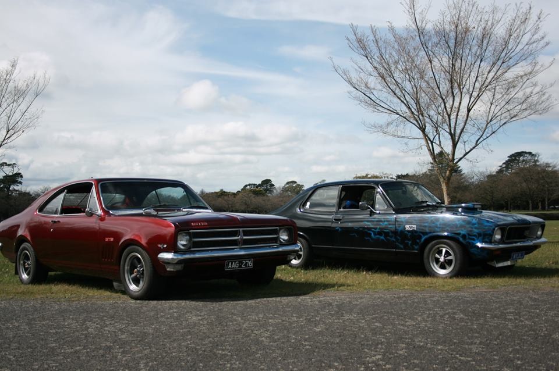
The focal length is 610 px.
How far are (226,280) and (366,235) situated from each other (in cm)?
260

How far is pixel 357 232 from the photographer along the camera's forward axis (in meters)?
10.6

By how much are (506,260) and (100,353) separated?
22.4 ft

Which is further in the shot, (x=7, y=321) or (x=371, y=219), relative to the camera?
(x=371, y=219)

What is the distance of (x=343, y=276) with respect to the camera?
9.88 metres

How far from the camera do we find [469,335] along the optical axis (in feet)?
16.4

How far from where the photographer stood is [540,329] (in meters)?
5.20

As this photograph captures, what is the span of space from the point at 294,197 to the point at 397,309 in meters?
5.95

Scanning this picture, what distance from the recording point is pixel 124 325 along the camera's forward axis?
5.62m

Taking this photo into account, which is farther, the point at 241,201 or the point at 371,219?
the point at 241,201

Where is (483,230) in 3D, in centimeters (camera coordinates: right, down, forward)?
(306, 68, 912)

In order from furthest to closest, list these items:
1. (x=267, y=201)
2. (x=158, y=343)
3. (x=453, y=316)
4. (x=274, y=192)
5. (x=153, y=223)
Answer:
(x=274, y=192) → (x=267, y=201) → (x=153, y=223) → (x=453, y=316) → (x=158, y=343)

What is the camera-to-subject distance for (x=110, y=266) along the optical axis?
25.6 feet

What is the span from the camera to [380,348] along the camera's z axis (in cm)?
463

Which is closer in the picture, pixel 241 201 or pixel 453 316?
pixel 453 316

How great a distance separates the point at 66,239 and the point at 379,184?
532 cm

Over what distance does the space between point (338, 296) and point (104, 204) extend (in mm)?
3389

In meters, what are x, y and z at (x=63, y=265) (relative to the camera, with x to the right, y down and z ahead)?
(-3.09, 1.14, 8.70)

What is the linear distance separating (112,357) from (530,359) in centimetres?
300

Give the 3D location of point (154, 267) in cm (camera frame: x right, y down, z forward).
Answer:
(-148, 97, 721)

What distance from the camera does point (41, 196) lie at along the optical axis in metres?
9.70

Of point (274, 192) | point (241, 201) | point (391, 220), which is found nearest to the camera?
point (391, 220)

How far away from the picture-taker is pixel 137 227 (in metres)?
7.45
